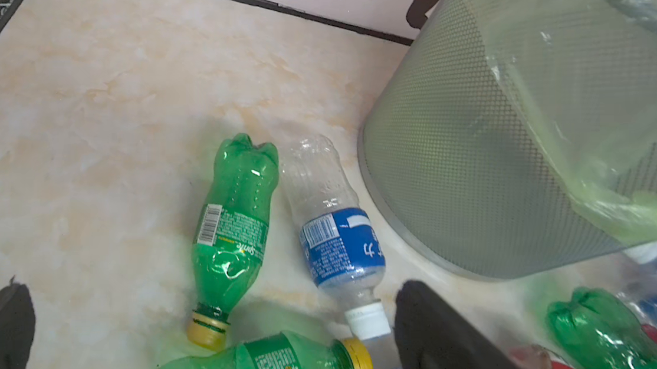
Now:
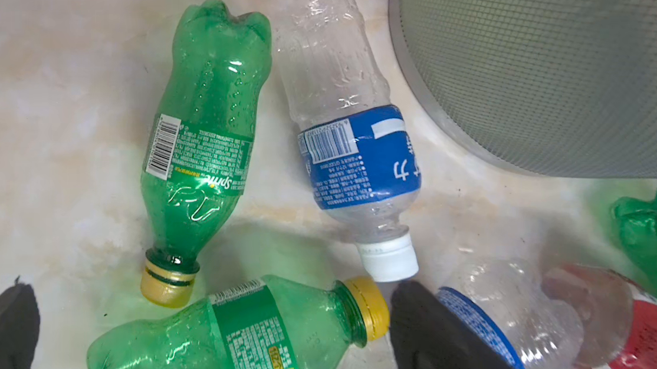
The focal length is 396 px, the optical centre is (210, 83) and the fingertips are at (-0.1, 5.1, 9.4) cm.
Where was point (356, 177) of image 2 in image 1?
[339, 253]
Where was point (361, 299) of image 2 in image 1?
[351, 351]
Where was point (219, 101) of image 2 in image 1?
[246, 195]
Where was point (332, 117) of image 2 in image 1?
[320, 213]
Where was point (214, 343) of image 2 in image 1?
[246, 367]
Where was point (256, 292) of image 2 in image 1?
[275, 336]
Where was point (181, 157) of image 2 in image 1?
[222, 229]
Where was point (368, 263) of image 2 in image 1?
[354, 326]
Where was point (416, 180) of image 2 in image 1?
[381, 259]
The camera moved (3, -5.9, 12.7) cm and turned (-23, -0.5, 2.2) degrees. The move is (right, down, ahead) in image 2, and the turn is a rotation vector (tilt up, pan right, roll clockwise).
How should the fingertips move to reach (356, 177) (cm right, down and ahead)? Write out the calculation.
Match in image 1: (339, 253)
Lens distortion: small, but non-square pixels can throw off triangulation
Depth ≈ 21.8 cm
Right of the camera ≈ 8.0 cm
Down from the camera ≈ 4.9 cm
Offset = (right, down, depth) − fingertips = (8.0, 4.9, 21.8) − (-0.1, 5.1, 9.4) = (8.1, -0.2, 12.4) cm
Between the fingers? no
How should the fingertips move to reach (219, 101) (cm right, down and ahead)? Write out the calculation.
Match in image 1: (246, 195)
Lens distortion: small, but non-square pixels can throw off triangulation
Depth ≈ 21.5 cm
Right of the camera = (x − centre x) × depth / focal length = (219 − 210) × 21.5 / 396 = 0.5 cm
Down from the camera = (y − centre y) × depth / focal length = (101 − 83) × 21.5 / 396 = 1.0 cm
Offset = (right, down, depth) − fingertips = (0.5, 1.0, 21.5) − (-0.1, 5.1, 9.4) = (0.6, -4.1, 12.1) cm
Between the fingers? no
